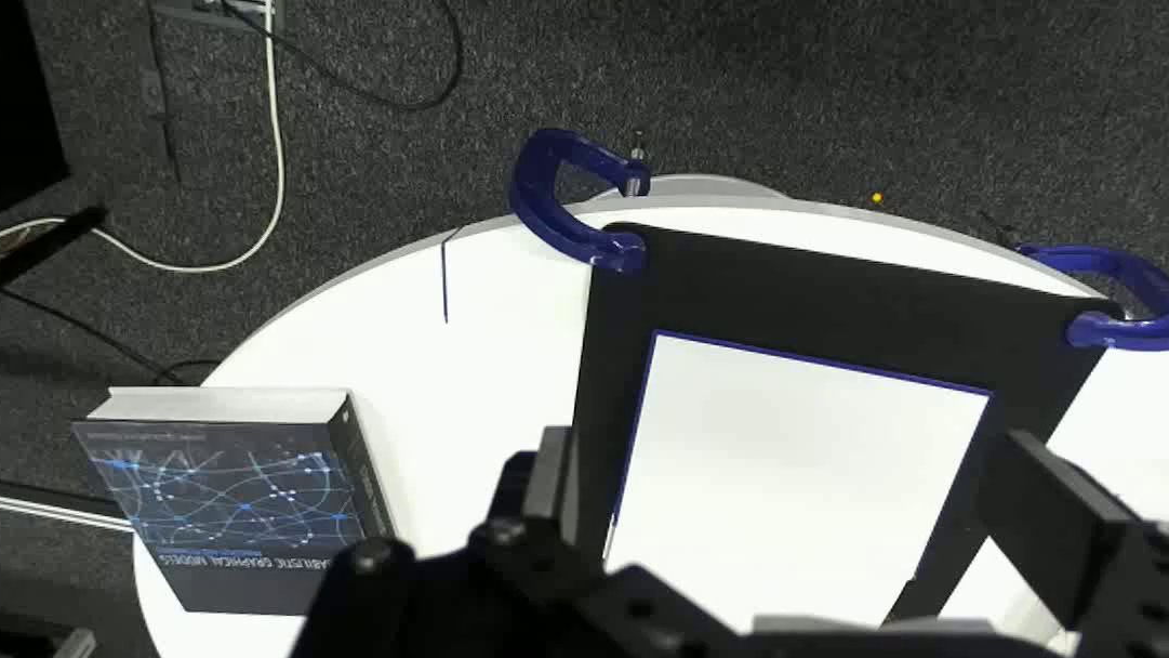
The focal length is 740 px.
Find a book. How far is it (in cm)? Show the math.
Pixel: (235, 470)
Opposite edges: (116, 501), (384, 501)
Apparent size = 384 - 116 = 268 px
True size: about 21.8 cm
Distance from the camera = focal length * true size / apparent size = 740 * 21.8 / 268 = 60.2 cm
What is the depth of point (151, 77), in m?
1.187
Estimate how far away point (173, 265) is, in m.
1.379
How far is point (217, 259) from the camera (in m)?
1.365
